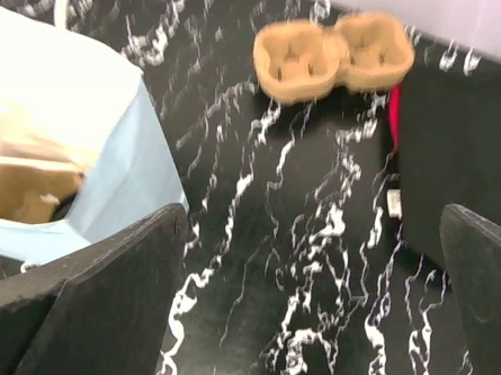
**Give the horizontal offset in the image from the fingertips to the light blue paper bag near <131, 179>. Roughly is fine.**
13 cm left

